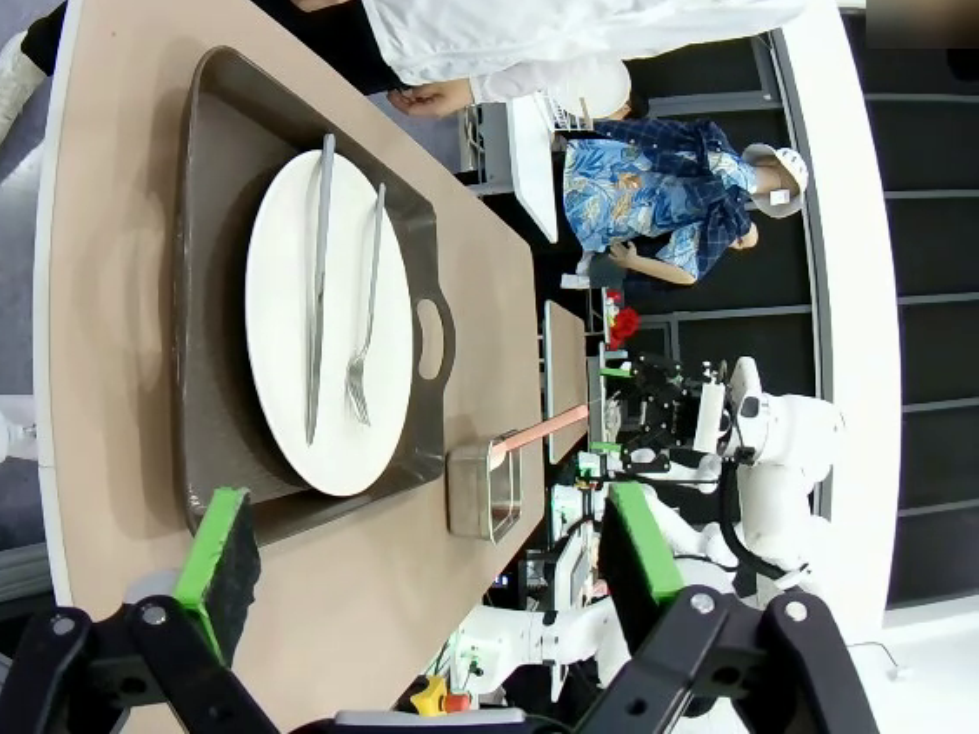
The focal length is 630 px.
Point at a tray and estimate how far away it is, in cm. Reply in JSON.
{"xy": [246, 126], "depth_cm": 39.6}
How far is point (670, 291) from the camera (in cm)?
450.3
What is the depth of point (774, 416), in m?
0.676
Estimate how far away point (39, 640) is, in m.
0.082
